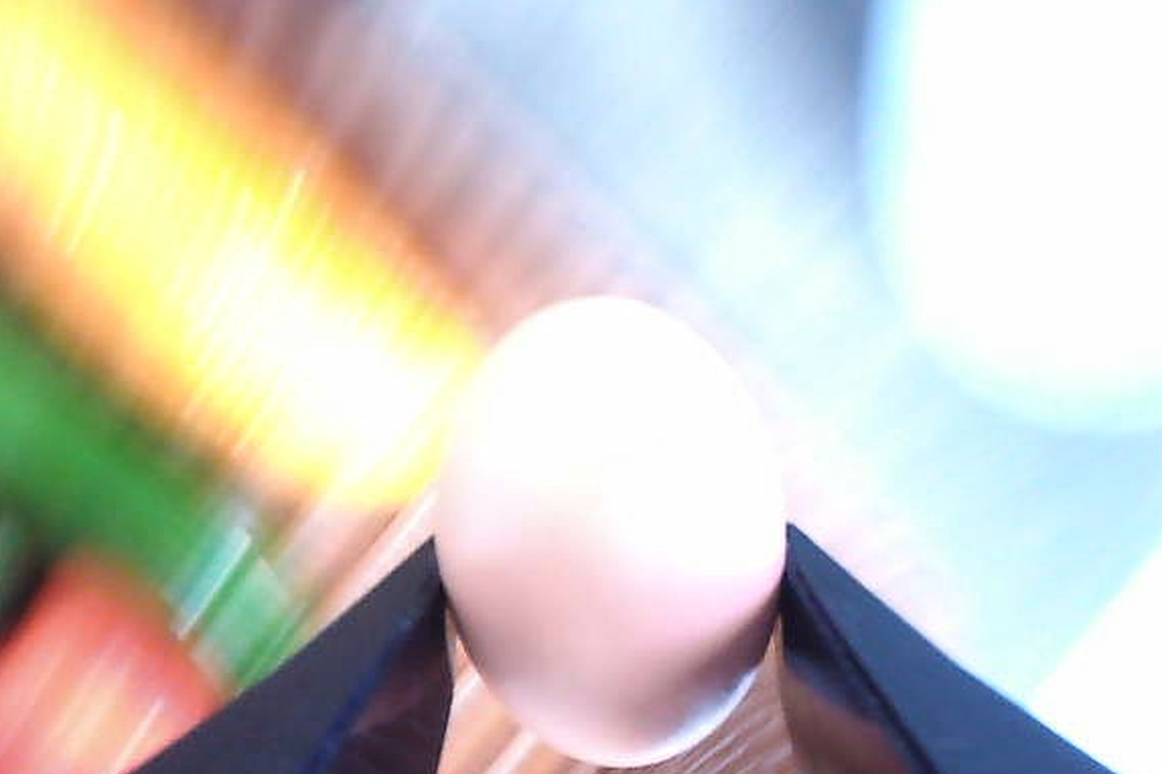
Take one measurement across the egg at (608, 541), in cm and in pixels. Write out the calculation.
Physical size ~ 5.0 cm
Endpoints: (552, 746), (671, 318)
Size in pixels = sqrt((671 - 552)**2 + (746 - 318)**2) = 444 px
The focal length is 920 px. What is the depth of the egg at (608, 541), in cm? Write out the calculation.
Depth = focal length * physical size / size in pixels = 920 * 5.0 / 444 = 10.4 cm
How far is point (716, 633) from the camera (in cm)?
9.7
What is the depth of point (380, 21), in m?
0.242
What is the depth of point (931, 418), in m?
0.286
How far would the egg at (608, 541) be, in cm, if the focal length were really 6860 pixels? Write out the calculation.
Depth = focal length * physical size / size in pixels = 6860 * 5.0 / 444 = 77.3 cm
